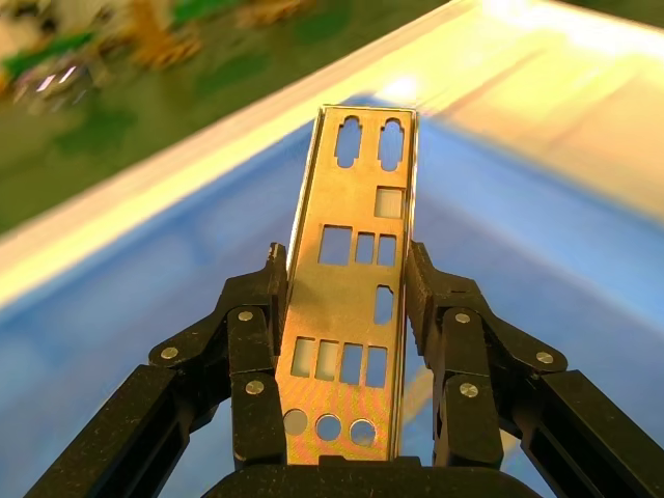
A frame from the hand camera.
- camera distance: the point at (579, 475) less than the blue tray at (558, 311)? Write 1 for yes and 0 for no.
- 1
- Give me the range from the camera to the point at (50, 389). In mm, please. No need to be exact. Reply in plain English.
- 316 mm.
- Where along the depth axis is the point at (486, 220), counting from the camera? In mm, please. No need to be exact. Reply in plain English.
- Around 399 mm.
